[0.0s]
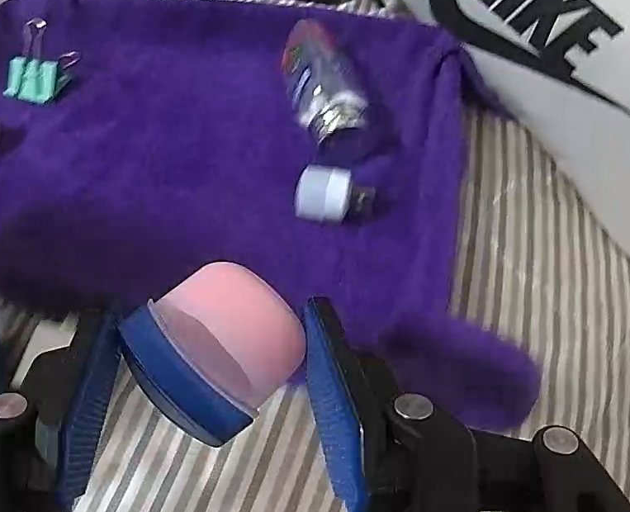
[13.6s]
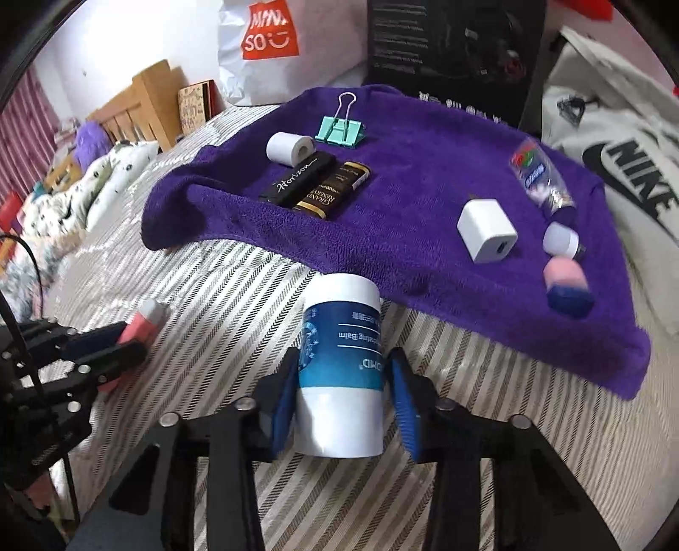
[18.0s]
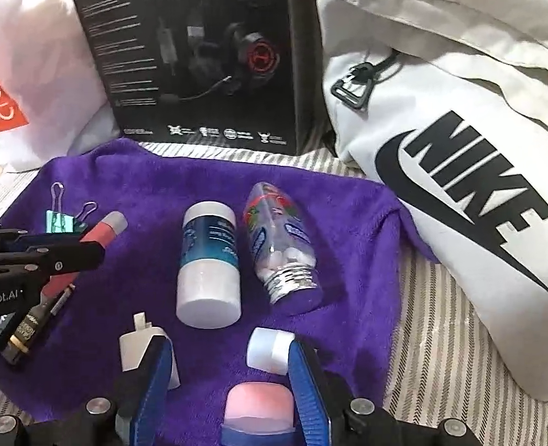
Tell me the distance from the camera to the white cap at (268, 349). 150mm.
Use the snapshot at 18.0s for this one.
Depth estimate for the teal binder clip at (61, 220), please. 228mm.
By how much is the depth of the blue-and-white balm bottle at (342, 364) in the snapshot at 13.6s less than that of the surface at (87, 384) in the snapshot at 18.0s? 62mm.
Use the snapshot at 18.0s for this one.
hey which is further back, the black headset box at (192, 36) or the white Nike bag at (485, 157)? The black headset box.
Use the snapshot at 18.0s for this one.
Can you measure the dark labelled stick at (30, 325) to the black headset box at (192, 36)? 260mm.
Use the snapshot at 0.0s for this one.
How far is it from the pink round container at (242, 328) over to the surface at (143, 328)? 21mm.
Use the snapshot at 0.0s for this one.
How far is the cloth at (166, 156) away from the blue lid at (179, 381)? 189mm.
